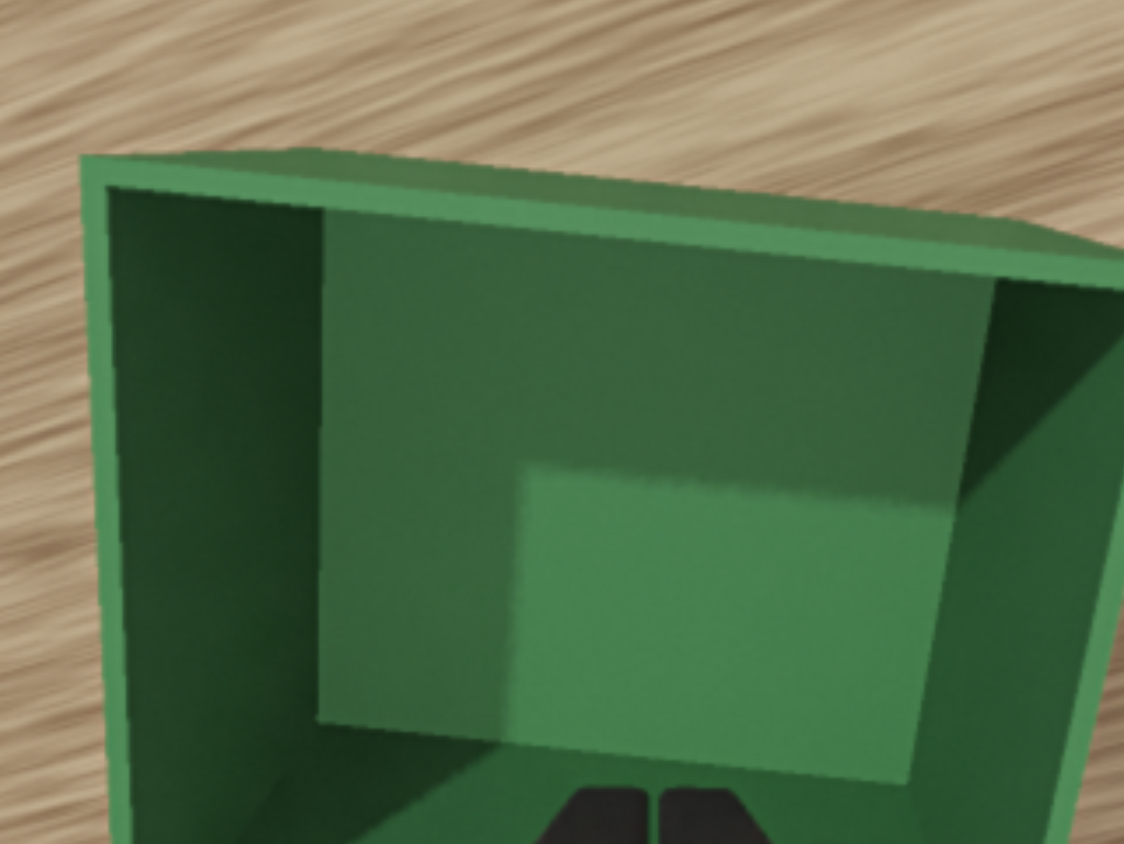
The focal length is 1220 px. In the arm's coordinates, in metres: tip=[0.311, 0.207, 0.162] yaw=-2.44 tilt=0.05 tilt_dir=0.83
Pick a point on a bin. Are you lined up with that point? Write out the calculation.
Bin: at (597, 558)
Spot straight below the gripper: (678, 549)
Gap right in the picture ≈ -0.013 m
Gap up in the picture ≈ -0.002 m
Picture right, in the arm's axes = (cos(yaw), sin(yaw)) = (cos(-2.44), sin(-2.44)) = (-0.764, -0.645)
Picture up, in the arm's axes = (-sin(yaw), cos(yaw)) = (0.645, -0.764)
Move = gap right × picture right + gap up × picture up = -0.013 × (-0.764, -0.645) + (-0.002) × (0.645, -0.764) = (0.009, 0.010) m
Target = tip + move = (0.311, 0.207) + (0.009, 0.010) = (0.320, 0.217) m
Distance to move = √(0.009² + 0.010²) = 0.013 m
Lined up (within 0.02 m)? 0.013 < 0.02, so yes
